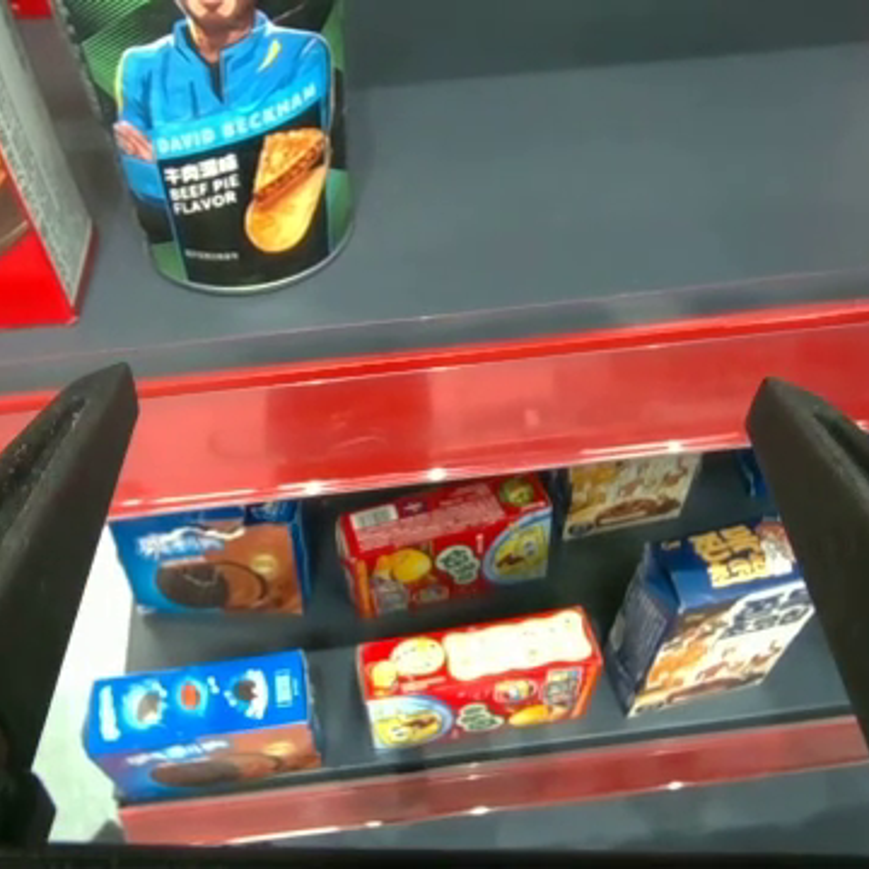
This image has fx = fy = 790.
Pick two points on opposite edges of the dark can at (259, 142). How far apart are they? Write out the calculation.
True span ≈ 5.9 cm
Endpoints: (120, 148), (344, 139)
Span in the image = √((344 − 120)² + (148 − 139)²) = 224 px
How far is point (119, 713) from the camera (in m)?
0.48
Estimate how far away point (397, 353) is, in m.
0.23
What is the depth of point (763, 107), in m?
0.29
